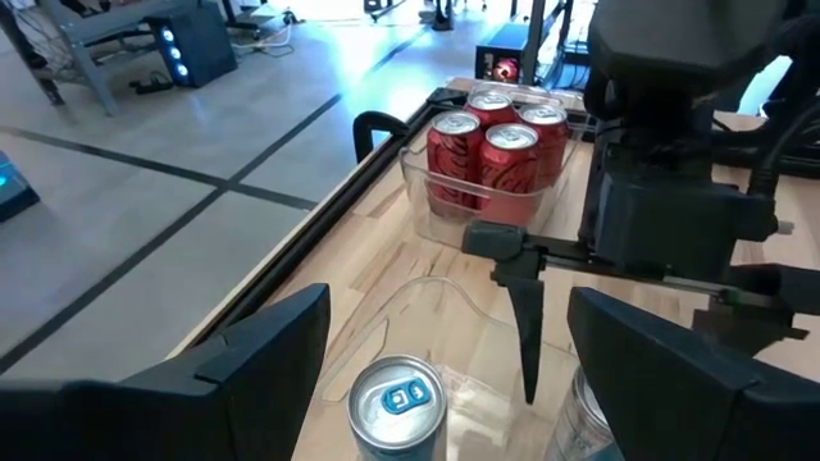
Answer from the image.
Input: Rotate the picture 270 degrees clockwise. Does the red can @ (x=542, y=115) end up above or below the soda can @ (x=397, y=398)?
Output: Above.
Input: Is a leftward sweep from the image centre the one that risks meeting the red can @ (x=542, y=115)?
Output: No.
